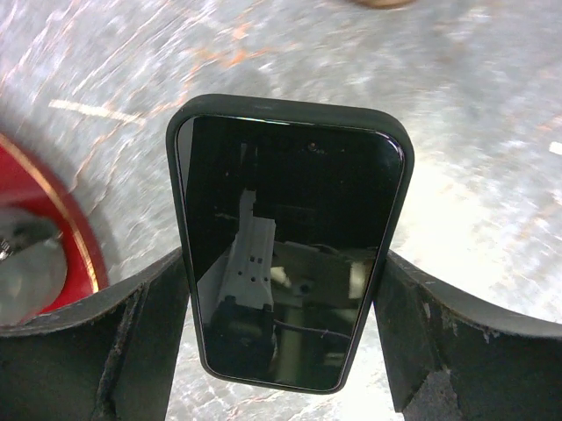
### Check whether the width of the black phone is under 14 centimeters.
Yes

